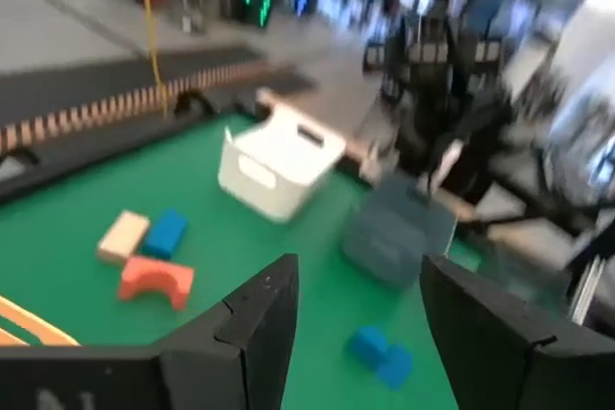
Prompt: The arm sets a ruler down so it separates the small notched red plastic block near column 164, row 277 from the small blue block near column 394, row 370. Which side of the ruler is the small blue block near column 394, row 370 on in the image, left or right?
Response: right

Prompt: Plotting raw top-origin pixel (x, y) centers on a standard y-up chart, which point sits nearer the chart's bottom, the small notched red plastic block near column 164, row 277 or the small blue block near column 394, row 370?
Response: the small notched red plastic block

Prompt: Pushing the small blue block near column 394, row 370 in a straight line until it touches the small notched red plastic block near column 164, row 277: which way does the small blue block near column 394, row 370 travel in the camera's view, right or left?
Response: left

